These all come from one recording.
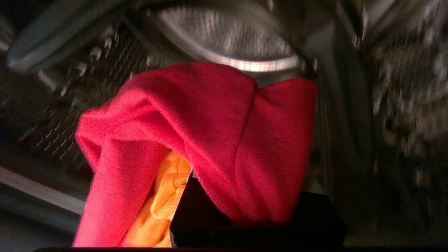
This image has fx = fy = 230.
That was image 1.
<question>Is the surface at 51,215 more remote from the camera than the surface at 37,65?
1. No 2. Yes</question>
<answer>1.</answer>
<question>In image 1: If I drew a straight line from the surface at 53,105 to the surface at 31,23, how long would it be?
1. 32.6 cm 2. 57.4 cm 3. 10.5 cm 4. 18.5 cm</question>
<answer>3.</answer>
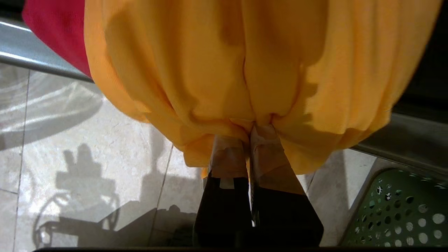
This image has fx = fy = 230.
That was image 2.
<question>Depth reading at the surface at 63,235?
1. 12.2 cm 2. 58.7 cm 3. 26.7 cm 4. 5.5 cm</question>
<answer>2.</answer>
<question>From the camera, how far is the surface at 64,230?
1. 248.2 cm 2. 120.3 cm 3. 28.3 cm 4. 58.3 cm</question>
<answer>4.</answer>
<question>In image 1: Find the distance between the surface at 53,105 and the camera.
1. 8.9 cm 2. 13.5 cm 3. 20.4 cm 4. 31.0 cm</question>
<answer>4.</answer>
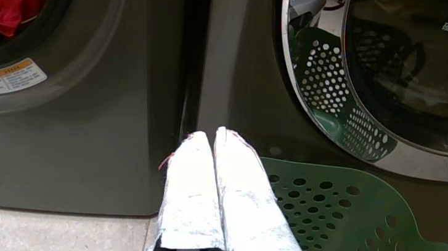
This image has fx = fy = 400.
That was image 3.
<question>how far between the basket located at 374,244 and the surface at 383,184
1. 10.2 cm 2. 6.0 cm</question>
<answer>1.</answer>
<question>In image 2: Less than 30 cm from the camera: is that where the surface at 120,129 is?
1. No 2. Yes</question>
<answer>1.</answer>
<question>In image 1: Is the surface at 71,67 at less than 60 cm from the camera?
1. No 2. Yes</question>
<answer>2.</answer>
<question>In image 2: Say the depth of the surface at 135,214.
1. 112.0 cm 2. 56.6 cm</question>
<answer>2.</answer>
